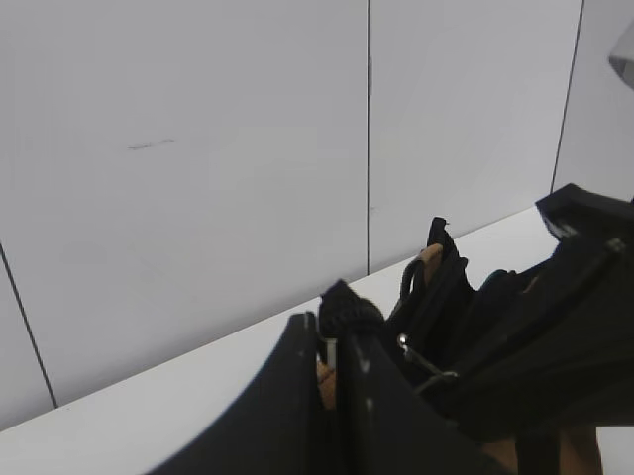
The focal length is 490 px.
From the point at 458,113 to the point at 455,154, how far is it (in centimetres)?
5.7

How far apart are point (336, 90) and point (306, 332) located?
45.1cm

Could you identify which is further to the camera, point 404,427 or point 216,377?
point 216,377

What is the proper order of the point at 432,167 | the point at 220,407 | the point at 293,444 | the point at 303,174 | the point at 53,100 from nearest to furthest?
1. the point at 293,444
2. the point at 53,100
3. the point at 220,407
4. the point at 303,174
5. the point at 432,167

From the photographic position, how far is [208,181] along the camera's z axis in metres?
0.48

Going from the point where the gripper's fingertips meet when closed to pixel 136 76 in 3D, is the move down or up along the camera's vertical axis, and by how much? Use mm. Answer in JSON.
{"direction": "up", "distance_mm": 153}

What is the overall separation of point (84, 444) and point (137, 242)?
177 millimetres

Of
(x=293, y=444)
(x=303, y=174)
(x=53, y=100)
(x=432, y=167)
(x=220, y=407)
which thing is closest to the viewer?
(x=293, y=444)

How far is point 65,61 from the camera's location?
14.96 inches

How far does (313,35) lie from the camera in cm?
48.5

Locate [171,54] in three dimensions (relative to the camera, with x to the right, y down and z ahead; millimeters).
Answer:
(-124, -143, 420)

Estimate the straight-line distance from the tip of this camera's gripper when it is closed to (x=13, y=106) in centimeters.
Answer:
36.3

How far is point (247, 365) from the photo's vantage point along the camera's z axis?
0.49 meters

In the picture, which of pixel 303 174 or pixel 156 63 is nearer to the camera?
pixel 156 63

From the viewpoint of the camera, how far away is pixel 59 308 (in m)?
0.45

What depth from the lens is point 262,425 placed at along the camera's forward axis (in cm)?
7.3

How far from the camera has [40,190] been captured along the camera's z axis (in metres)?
0.40

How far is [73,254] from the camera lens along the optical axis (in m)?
0.43

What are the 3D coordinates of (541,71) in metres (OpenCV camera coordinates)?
(0.318, -0.212, 0.697)

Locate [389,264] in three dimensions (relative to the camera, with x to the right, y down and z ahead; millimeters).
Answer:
(100, 60, 670)

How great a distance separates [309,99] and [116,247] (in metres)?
0.24

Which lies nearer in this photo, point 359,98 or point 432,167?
point 359,98

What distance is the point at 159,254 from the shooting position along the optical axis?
0.48m

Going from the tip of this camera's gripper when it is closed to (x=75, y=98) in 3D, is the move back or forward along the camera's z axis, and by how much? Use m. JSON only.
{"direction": "forward", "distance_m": 0.272}

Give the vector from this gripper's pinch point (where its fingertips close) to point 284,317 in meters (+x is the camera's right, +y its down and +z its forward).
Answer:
(-0.040, 0.080, 0.445)

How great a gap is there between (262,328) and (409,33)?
0.37 meters

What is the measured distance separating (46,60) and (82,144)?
69 mm
